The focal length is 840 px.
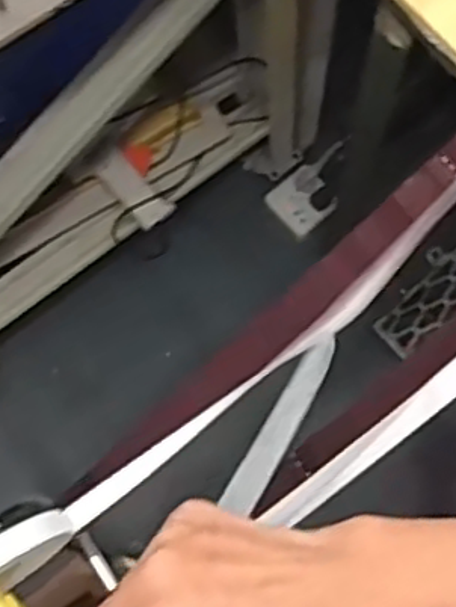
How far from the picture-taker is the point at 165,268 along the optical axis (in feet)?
4.373

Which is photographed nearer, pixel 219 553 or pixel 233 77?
pixel 219 553

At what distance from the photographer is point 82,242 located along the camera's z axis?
1125mm

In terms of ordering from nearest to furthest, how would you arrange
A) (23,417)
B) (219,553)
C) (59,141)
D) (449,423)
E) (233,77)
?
1. (219,553)
2. (449,423)
3. (59,141)
4. (233,77)
5. (23,417)

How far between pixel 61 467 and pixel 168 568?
3.412 ft

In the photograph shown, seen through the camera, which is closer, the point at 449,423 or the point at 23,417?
the point at 449,423

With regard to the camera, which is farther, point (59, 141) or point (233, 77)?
point (233, 77)

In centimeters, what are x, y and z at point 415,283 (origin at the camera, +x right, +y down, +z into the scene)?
(27.9, -3.0, 122.4)

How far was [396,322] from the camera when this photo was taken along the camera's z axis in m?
1.212

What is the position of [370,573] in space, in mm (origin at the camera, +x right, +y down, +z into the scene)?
(53, 99, 314)

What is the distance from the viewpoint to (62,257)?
1.126 meters

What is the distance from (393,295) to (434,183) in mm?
710

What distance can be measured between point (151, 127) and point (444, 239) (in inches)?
18.25

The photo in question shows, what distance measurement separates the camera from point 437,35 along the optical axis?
546mm

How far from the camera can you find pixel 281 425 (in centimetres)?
41.0

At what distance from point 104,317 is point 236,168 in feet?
1.045

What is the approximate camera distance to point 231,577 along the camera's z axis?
0.995 feet

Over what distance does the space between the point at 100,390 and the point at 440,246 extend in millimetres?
561

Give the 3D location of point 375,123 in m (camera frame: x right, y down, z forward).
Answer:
(0.151, -0.186, 0.841)

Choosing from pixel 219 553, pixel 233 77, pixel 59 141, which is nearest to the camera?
pixel 219 553

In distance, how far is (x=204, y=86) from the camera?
1.148m

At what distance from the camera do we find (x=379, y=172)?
883 mm

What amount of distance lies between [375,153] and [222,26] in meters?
0.320
